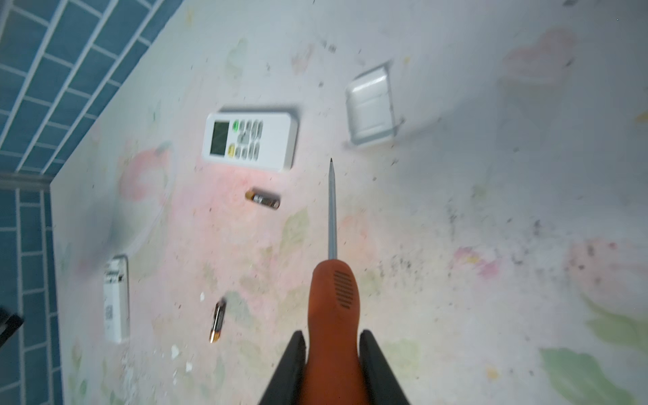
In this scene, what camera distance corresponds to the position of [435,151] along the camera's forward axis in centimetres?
17.4

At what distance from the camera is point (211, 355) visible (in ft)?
0.94

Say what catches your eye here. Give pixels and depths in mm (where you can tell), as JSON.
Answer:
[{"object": "face-up remote", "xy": [250, 140], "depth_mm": 244}, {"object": "orange screwdriver", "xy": [333, 298]}, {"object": "face-down remote", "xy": [115, 298], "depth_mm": 381}, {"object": "battery cover", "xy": [370, 106], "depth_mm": 199}]

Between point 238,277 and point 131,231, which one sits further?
point 131,231

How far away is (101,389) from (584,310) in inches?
27.77

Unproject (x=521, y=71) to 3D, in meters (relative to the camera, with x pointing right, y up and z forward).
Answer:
(0.127, 0.088, 0.152)

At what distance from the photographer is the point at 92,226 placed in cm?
47.5

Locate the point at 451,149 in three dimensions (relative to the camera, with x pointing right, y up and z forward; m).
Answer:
(0.090, 0.043, 0.169)

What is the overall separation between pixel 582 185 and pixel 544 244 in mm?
38

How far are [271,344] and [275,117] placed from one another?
220mm

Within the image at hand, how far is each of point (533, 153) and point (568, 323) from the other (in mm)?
99

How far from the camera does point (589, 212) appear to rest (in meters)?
0.14

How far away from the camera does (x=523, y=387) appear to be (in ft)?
0.48

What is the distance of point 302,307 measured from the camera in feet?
0.74

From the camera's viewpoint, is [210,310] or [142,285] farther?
[142,285]

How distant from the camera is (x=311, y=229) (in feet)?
0.73

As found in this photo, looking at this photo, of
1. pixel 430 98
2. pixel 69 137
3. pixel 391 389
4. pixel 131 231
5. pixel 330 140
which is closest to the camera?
pixel 391 389

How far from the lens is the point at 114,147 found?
1.445ft
